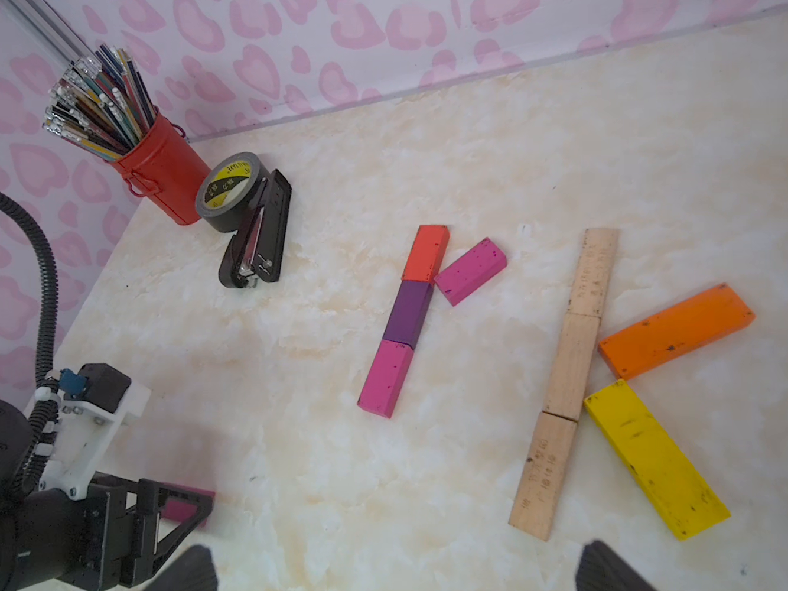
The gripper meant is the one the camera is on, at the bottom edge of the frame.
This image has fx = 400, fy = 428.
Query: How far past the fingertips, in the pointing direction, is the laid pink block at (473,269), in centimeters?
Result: 28.2 cm
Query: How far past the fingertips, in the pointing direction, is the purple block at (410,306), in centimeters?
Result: 27.6 cm
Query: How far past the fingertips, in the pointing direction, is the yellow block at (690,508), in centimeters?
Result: 10.4 cm
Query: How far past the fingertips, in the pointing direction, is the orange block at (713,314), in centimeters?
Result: 18.6 cm
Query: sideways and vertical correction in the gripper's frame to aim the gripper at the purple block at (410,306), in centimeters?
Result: 1.8 cm right, 4.8 cm down
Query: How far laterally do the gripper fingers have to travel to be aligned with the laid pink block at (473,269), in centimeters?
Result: 7.4 cm right
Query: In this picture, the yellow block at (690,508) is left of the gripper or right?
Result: right
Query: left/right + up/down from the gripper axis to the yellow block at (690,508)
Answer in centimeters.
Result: 17.4 cm right, 9.6 cm down
